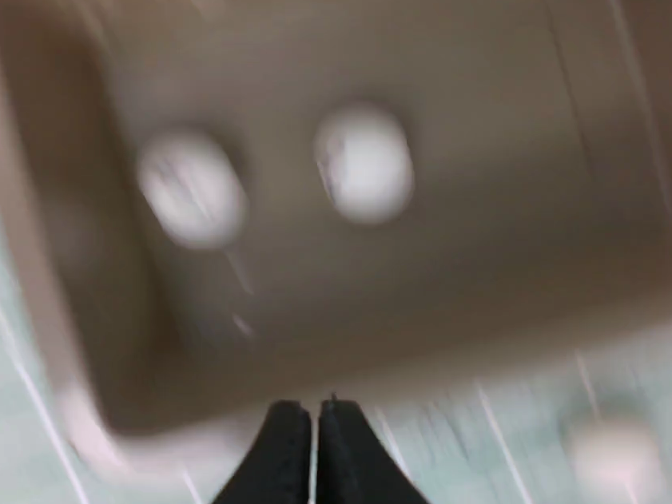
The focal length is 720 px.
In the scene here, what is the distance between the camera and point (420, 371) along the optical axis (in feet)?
0.81

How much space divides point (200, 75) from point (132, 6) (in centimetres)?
4.1

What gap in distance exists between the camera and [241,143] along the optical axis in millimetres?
332

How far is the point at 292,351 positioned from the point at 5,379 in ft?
0.43

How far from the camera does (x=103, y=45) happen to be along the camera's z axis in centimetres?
32.6

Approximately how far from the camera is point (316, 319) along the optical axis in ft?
1.09

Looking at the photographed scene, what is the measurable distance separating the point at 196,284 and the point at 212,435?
100 mm

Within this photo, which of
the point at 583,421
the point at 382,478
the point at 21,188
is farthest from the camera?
the point at 583,421

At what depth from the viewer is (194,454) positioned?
24.3 centimetres

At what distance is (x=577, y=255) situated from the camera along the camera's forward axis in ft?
1.13

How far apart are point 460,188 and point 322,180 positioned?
65mm

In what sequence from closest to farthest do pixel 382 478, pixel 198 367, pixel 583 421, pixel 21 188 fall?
pixel 382 478 → pixel 21 188 → pixel 198 367 → pixel 583 421

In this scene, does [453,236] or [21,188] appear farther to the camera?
[453,236]

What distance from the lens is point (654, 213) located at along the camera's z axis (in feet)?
1.15

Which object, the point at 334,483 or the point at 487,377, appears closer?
the point at 334,483

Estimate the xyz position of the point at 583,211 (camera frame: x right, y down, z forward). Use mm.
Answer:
(116, -19, 348)

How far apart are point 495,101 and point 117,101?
0.572 ft

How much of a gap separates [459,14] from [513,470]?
216 mm

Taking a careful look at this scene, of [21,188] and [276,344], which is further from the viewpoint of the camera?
[276,344]

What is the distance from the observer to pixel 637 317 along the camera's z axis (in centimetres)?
25.5

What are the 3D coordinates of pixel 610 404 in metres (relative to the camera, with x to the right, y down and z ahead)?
(0.130, 0.073, 0.350)

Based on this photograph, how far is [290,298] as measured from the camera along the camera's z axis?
0.33 metres

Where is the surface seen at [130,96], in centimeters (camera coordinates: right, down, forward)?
(-9.3, -7.1, 32.7)
